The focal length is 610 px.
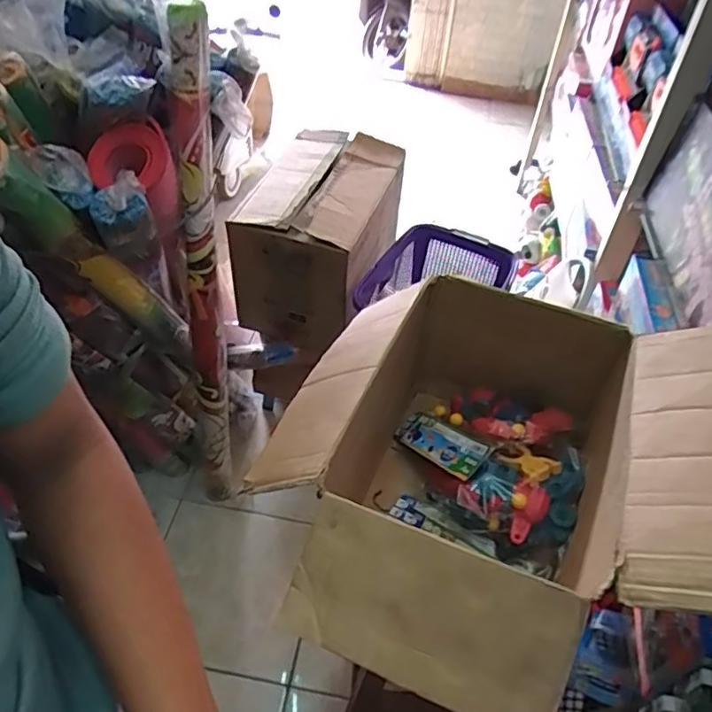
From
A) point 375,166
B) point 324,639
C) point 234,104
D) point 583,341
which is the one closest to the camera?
point 324,639

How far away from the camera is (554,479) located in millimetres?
824

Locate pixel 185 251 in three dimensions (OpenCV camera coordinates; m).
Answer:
(-0.328, -0.200, 1.171)

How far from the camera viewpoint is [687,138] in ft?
3.228

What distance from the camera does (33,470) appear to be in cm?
40.2

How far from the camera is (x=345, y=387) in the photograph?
2.502 feet

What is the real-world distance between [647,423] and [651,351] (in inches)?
5.26

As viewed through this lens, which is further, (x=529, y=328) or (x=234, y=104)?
(x=234, y=104)

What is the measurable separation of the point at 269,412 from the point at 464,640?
1438 mm

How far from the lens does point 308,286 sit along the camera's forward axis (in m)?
1.377

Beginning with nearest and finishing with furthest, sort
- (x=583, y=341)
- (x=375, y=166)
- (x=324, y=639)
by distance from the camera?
(x=324, y=639) → (x=583, y=341) → (x=375, y=166)

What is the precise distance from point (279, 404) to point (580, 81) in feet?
4.720

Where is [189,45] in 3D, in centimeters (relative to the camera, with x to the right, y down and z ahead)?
(-25.0, -46.6, 91.3)

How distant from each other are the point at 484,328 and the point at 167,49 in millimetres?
649

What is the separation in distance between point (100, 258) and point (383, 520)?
69.2 centimetres

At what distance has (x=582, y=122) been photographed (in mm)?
1823

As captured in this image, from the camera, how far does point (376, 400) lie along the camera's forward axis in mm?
1022

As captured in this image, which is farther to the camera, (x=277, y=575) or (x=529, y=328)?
(x=277, y=575)

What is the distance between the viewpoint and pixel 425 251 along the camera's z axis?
163.6 centimetres

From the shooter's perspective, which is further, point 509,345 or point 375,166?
point 375,166

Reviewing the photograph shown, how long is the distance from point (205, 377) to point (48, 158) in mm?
641

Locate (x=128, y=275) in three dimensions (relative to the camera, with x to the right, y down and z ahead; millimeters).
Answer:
(-415, -146, 1112)

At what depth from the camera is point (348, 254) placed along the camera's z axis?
4.232 ft
